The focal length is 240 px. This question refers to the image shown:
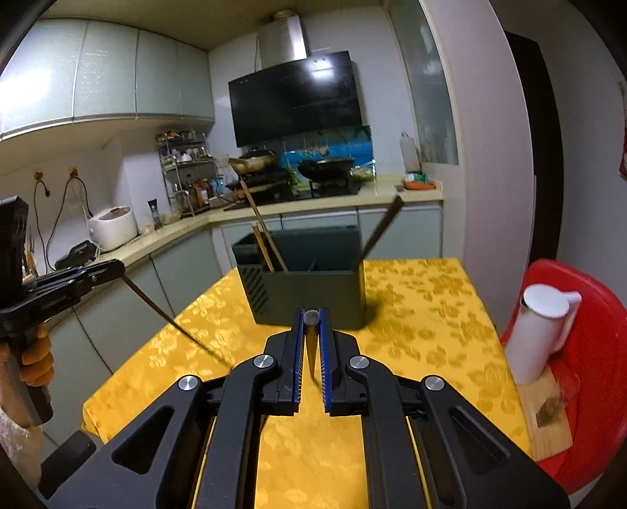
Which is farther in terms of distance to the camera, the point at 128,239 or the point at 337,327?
the point at 128,239

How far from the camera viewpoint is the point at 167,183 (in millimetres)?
1343

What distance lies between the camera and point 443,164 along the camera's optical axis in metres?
0.838

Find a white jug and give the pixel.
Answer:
[541, 333]

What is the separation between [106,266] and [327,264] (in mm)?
320

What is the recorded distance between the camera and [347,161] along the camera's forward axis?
1166 mm

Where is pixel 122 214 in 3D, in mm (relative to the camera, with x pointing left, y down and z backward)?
(981, -222, -956)

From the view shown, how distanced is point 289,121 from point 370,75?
2.037 ft

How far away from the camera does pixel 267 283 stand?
1.304ft

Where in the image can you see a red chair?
(588, 352)

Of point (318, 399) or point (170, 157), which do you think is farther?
point (170, 157)

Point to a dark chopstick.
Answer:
(312, 352)

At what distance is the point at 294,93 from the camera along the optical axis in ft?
4.071

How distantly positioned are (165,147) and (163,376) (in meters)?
1.465

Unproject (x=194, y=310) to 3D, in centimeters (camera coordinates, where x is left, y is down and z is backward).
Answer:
(28.0, 12.9, -52.0)

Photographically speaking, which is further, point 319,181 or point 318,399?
point 319,181

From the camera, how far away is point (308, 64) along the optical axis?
1.139m

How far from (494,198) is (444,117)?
36.4 centimetres

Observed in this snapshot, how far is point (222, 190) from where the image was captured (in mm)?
1574

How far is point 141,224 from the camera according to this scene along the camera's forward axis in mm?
1142
